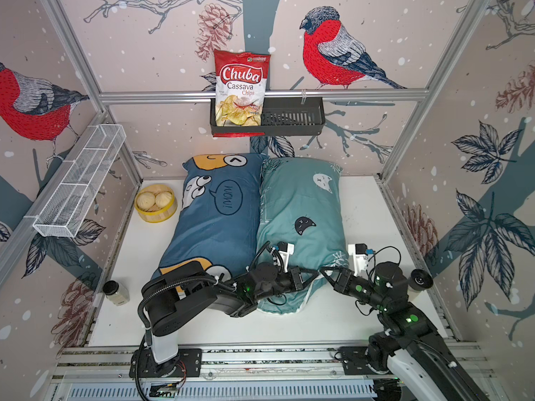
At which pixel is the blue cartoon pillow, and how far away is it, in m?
(215, 226), 0.892 m
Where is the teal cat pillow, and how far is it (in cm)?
(300, 203), 91.0 cm
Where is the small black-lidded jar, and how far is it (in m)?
(114, 291), 0.792 m
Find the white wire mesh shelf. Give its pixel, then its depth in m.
(57, 217), 0.706 m
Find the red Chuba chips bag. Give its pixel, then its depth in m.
(242, 78), 0.842 m
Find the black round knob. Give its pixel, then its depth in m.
(419, 279), 0.789 m
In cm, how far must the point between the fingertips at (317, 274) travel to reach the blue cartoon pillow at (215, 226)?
36.7
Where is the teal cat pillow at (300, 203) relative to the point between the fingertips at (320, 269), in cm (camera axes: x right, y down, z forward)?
-3.1, -19.5, 13.8
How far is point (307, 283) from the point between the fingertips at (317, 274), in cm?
5.3
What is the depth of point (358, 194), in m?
1.181
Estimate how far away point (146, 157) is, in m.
1.188
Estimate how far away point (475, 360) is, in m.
0.761
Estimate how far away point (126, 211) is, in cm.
118.0
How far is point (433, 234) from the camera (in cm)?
95.1
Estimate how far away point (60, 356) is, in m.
0.763
